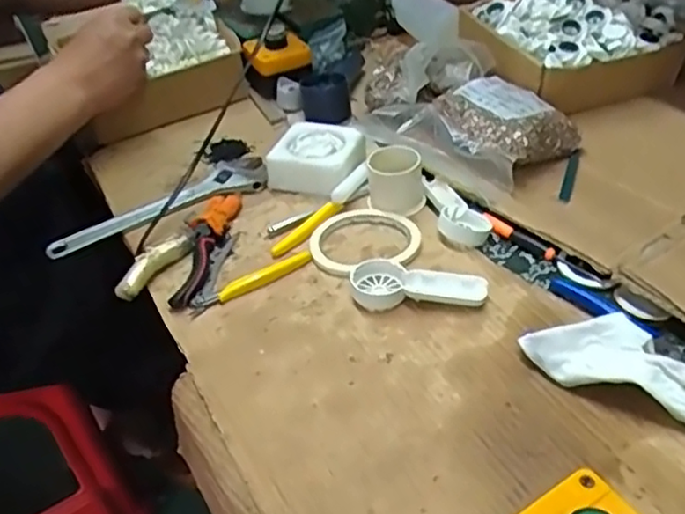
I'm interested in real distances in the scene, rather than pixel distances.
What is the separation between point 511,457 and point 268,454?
0.164 metres

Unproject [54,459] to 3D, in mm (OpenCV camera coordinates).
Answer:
(-552, 388, 1289)

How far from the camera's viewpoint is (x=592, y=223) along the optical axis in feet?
1.983

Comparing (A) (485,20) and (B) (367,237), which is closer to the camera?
(B) (367,237)

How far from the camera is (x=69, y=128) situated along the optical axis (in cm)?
70.8

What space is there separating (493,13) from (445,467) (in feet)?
1.864

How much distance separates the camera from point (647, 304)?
0.536m

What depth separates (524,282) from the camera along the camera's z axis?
57.7 centimetres

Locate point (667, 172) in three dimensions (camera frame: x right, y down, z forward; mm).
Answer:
(324, -84, 670)

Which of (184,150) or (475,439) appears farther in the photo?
(184,150)

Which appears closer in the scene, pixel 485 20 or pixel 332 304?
pixel 332 304

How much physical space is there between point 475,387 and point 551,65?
0.396 meters

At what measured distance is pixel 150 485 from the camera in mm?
1215

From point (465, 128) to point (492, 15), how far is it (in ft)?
0.670

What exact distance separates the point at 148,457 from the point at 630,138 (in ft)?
3.055

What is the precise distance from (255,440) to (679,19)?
26.90 inches

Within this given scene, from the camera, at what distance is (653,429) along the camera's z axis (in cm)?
45.1

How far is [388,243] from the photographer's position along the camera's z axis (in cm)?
62.7

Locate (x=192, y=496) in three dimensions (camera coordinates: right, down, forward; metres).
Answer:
(-0.277, 0.442, 1.242)

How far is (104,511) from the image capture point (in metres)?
1.109

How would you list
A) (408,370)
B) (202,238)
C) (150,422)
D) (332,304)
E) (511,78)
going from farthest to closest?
(150,422), (511,78), (202,238), (332,304), (408,370)

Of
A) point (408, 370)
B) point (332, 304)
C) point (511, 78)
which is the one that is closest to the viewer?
point (408, 370)

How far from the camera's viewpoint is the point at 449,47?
717 mm
